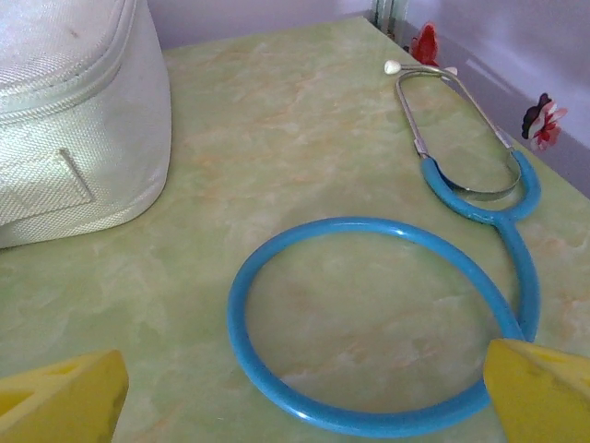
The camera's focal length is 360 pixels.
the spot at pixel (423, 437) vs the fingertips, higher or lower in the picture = lower
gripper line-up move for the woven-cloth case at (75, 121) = 10cm to the left; 5cm up
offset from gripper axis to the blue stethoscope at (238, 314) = 3cm to the left; 4cm down
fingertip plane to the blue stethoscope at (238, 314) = 7cm
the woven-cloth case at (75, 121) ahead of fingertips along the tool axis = 10cm
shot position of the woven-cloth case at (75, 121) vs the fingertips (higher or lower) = higher
